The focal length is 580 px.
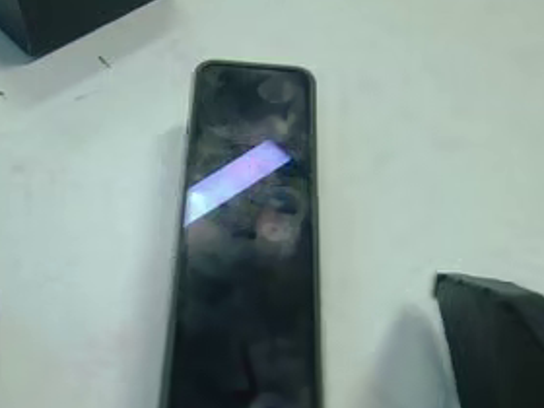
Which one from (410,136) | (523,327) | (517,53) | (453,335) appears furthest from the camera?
(517,53)

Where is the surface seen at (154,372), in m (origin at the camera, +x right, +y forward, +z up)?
(-0.023, 0.107, -0.032)

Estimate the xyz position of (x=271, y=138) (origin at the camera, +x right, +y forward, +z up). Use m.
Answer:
(0.000, 0.129, 0.013)

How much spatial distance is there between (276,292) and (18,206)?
0.064 m

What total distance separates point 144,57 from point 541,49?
0.365 ft

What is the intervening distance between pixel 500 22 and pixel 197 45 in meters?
0.089

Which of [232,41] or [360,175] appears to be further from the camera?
[232,41]

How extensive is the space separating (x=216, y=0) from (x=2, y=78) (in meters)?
0.065

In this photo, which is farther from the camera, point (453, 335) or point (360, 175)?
point (360, 175)

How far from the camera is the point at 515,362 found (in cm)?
9.0

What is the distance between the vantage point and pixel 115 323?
0.370ft

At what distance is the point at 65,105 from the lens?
14.8cm

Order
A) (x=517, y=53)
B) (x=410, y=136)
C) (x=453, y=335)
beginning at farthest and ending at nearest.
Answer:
(x=517, y=53), (x=410, y=136), (x=453, y=335)

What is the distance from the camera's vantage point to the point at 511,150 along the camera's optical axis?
15.7cm

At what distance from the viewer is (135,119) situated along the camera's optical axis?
0.148m

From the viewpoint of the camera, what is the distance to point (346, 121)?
0.515 ft

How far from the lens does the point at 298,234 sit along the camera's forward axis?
0.376 feet

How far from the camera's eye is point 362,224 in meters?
0.137

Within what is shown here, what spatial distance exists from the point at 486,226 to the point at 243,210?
0.199 ft

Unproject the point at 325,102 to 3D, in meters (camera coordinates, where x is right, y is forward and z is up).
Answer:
(0.013, 0.160, 0.026)

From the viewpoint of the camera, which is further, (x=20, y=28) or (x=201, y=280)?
(x=20, y=28)

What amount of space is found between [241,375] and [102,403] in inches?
1.14

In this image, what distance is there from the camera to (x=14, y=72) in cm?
15.2
